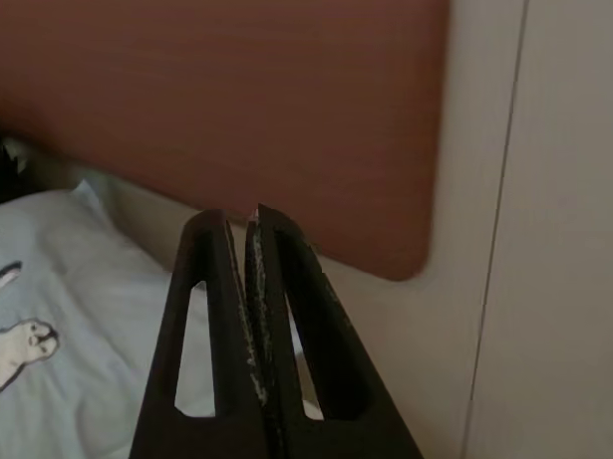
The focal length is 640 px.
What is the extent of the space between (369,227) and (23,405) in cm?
36.4

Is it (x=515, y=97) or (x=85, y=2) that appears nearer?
(x=515, y=97)

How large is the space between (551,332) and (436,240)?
5.02 inches

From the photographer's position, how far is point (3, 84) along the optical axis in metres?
1.052

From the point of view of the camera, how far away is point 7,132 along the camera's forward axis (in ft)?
3.686

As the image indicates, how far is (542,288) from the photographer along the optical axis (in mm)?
591

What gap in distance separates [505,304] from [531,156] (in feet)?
0.466

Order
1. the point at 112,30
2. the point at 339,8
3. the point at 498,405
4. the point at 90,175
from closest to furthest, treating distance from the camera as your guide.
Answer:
1. the point at 339,8
2. the point at 498,405
3. the point at 112,30
4. the point at 90,175

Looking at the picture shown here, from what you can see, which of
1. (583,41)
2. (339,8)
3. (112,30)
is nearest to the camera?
(583,41)

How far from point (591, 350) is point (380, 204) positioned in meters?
0.218

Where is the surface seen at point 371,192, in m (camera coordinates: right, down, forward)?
(0.059, -0.035, 0.640)

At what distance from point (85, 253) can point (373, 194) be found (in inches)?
11.86

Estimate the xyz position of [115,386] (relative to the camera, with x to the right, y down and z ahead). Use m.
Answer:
(-0.165, 0.136, 0.531)

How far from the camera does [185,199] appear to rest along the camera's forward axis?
83.7 centimetres

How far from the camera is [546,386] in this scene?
625 millimetres

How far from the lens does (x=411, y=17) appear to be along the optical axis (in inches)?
22.16

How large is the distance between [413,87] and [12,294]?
0.409m

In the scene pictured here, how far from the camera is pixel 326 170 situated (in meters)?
0.663

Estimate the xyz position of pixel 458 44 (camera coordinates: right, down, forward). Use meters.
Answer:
(0.122, -0.154, 0.568)

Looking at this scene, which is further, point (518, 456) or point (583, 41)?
point (518, 456)

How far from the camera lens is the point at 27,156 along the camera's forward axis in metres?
1.182

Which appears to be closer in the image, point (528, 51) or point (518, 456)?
point (528, 51)

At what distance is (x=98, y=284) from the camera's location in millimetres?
605
